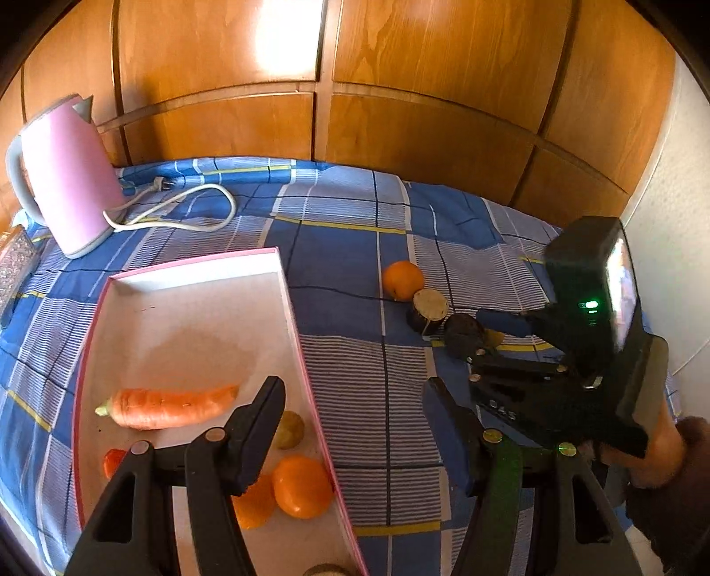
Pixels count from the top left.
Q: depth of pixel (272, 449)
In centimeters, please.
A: I'd estimate 15.9 cm.
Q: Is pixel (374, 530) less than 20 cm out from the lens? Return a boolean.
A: true
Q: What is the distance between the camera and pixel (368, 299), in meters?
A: About 0.263 m.
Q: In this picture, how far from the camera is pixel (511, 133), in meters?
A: Roughly 0.345 m.
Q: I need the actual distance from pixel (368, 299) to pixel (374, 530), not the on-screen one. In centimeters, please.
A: Straight line: 20.1 cm.
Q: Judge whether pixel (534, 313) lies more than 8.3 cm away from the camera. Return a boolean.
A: true
